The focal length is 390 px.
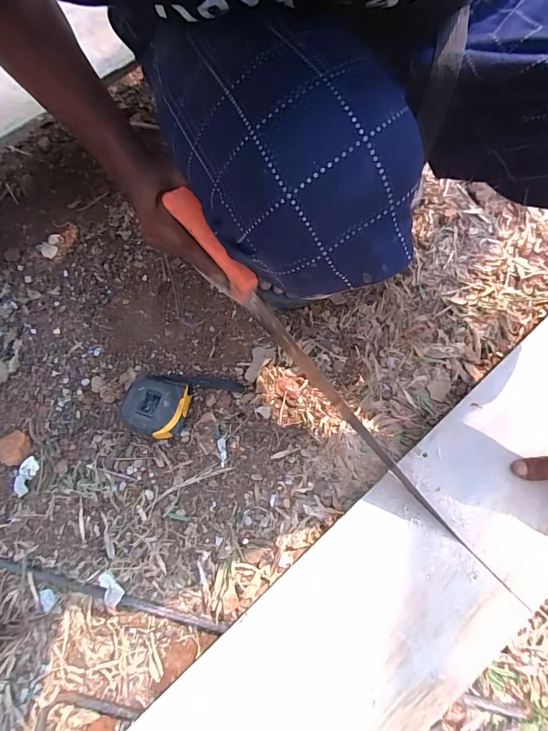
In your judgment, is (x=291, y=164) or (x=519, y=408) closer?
(x=291, y=164)

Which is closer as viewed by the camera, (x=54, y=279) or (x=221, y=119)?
(x=221, y=119)

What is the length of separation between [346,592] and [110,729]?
1.053ft

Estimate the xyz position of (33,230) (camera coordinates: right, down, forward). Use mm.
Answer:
(-368, -206, 591)

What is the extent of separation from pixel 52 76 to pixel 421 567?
61.0 cm

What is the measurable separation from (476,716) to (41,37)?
81.1 cm

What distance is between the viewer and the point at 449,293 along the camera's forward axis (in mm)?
593

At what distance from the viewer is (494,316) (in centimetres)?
57.9

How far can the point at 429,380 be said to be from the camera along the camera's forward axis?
0.55 m

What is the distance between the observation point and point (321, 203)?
0.19 m

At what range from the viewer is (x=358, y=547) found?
0.44 meters

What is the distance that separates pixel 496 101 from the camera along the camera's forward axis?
0.35 meters

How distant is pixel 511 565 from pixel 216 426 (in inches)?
14.40

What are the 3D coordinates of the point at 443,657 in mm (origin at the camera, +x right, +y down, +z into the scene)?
(168, 290, 384)

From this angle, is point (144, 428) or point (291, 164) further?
point (144, 428)

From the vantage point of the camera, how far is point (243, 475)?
50.9 centimetres

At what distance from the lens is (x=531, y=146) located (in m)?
0.35

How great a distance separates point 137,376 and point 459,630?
18.41 inches

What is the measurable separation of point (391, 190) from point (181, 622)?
511 mm

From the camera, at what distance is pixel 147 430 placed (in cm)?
47.4

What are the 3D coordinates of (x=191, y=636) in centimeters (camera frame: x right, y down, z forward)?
(-10.0, 32.7, 46.7)

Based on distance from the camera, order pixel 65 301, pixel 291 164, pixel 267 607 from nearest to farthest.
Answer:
pixel 291 164, pixel 267 607, pixel 65 301

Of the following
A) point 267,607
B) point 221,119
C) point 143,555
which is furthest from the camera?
point 143,555
